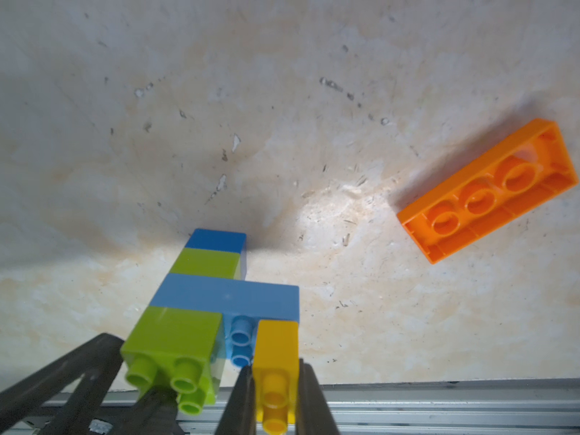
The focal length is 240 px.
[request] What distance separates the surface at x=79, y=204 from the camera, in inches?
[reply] 5.6 inches
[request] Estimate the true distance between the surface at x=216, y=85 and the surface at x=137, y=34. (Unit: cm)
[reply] 3.6 centimeters
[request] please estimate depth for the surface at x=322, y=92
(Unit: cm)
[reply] 11.1 centimeters
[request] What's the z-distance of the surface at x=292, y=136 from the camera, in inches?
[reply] 4.7 inches
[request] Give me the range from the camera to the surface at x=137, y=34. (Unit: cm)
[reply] 10.4 centimeters
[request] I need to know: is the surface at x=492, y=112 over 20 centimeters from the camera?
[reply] no
